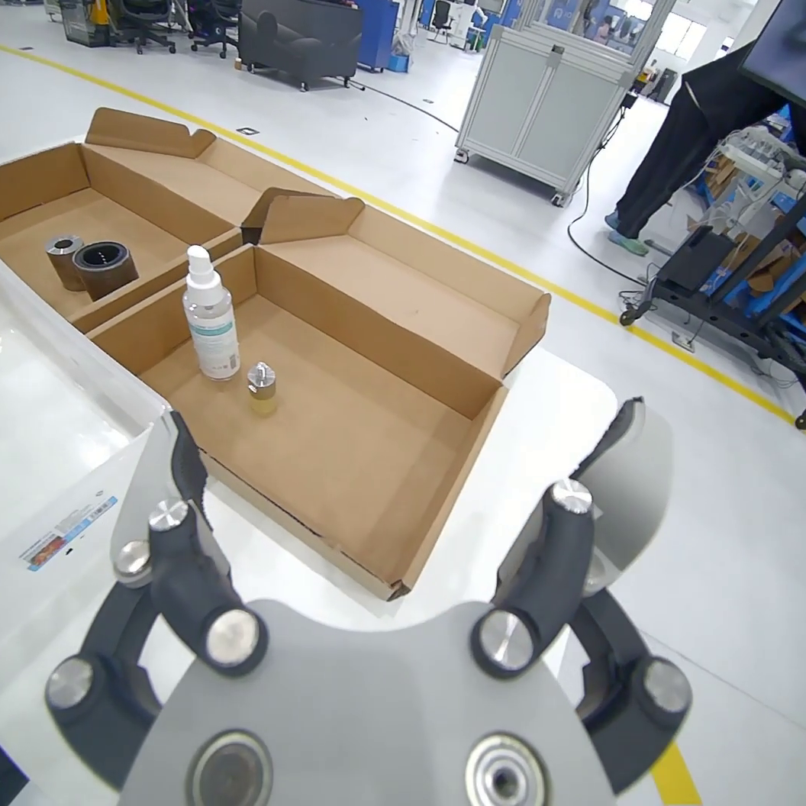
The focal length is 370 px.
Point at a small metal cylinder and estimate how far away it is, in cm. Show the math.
Location: (61, 261)
Endpoints: (63, 235), (65, 288)
Span in the image = sqrt((65 - 63)^2 + (288 - 235)^2) = 53 px
True span: about 5.7 cm
Depth = focal length * true span / span in the image = 370 * 5.7 / 53 = 39.8 cm
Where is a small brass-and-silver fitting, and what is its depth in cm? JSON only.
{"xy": [261, 388], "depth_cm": 33.3}
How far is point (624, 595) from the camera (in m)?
0.937
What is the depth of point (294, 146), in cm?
218.9
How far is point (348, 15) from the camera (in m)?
2.765
